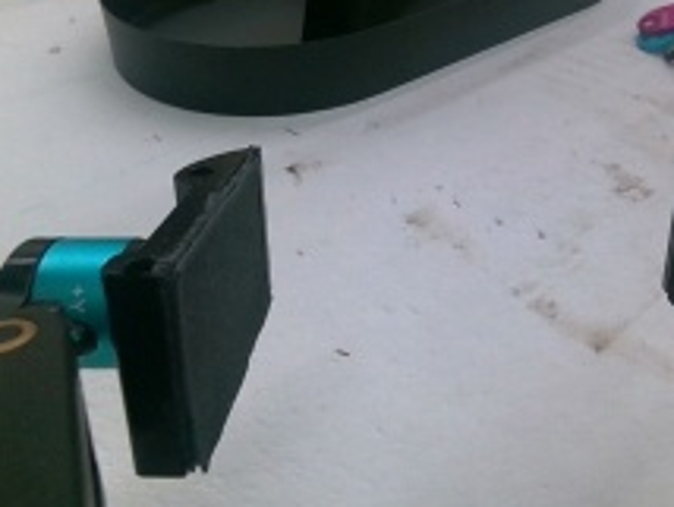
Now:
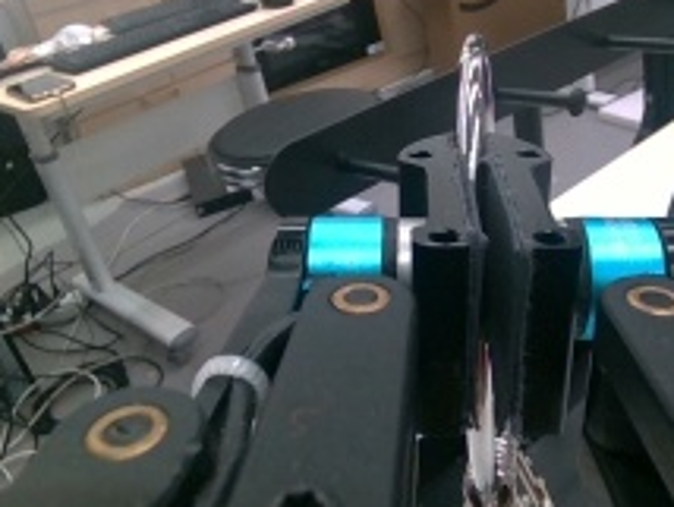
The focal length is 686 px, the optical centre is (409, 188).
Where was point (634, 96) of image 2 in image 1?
out of view
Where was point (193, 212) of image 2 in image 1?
out of view
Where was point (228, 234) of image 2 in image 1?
hidden
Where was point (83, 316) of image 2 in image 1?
out of view
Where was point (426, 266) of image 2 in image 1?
on the gripper
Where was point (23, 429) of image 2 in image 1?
out of view
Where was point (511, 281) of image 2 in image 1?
on the gripper
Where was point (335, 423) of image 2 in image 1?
on the gripper
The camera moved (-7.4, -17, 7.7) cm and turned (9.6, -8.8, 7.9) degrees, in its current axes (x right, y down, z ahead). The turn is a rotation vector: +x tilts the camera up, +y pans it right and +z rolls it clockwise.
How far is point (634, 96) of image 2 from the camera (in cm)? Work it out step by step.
Same point in image 1: out of view, so can't triangulate
Depth: about 225.6 cm
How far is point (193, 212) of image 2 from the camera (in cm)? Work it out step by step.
Same point in image 1: out of view, so can't triangulate
Depth: about 215.5 cm
